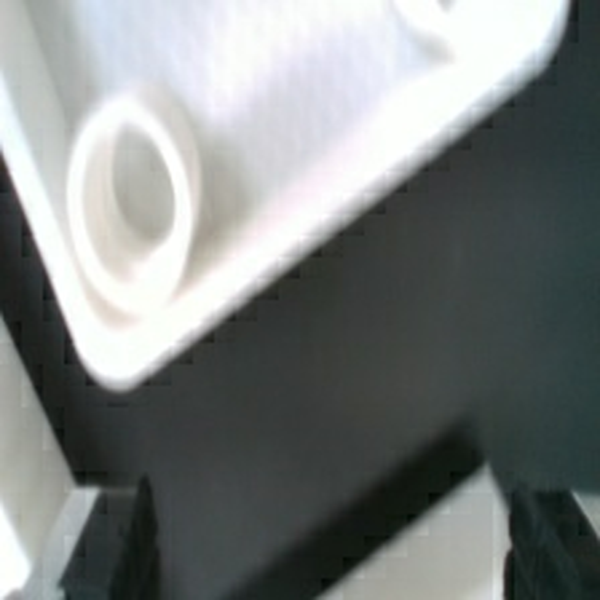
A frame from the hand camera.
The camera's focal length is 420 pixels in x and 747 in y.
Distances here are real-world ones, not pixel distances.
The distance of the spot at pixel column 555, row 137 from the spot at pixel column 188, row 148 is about 13.0 centimeters.
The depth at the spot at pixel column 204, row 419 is 16.2 centimeters.
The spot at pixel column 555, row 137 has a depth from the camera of 15.5 centimeters.
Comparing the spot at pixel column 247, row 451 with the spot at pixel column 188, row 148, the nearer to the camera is the spot at pixel column 188, row 148.
